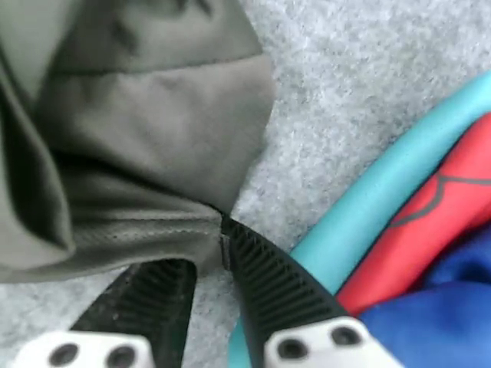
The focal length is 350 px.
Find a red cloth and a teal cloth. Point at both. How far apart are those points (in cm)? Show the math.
Red cloth: pixel (453, 203), depth ≈ 10.2 cm
Teal cloth: pixel (330, 252), depth ≈ 11.7 cm
Offset across the image ≈ 3.6 cm
Depth offset = 11.7 - 10.2 = 1.5 cm
Distance = sqrt(offset across the image^2 + depth offset^2) = sqrt(3.6^2 + 1.5^2) = 3.9 cm
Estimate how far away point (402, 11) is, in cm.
11.7
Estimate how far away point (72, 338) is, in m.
0.07
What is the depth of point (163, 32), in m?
0.10
